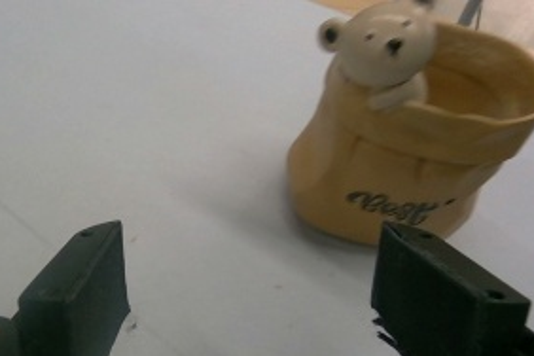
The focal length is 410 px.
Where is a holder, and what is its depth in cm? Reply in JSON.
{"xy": [409, 150], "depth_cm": 14.4}
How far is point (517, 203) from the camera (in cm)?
21.5
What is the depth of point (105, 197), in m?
0.207
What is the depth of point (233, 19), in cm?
32.5
